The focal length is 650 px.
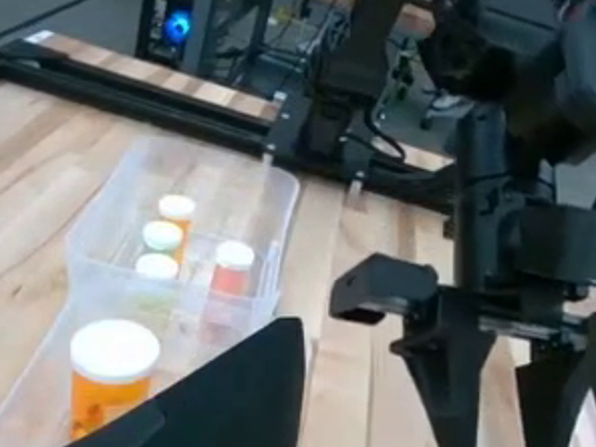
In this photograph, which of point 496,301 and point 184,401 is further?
point 496,301

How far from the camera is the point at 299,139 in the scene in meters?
0.80

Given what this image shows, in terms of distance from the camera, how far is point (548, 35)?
37.4cm

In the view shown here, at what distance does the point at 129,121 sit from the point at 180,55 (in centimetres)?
193.4

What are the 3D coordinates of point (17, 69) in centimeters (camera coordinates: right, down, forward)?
(-31.3, -17.4, 78.1)

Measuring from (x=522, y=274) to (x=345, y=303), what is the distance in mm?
89

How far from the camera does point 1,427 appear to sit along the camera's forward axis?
39.7cm

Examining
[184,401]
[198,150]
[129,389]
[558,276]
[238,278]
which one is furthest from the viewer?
[198,150]

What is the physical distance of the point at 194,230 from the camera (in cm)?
62.4

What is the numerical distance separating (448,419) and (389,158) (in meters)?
0.56

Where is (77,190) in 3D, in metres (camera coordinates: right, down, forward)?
(-0.199, -0.030, 0.627)

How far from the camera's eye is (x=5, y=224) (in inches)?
22.00

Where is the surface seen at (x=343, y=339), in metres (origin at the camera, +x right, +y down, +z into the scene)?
(0.040, 0.097, 0.545)

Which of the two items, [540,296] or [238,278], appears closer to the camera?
[540,296]

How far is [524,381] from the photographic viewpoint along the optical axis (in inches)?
13.92

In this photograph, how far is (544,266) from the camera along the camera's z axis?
0.965 ft

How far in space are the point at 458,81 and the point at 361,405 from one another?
246mm

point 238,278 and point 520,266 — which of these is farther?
point 238,278

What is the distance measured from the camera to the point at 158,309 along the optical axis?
0.43 m

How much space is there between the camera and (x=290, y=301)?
57.0cm

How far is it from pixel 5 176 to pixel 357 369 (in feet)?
1.17

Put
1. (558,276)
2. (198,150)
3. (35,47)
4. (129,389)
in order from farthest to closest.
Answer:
(35,47) > (198,150) > (129,389) > (558,276)

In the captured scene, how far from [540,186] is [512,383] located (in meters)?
0.27
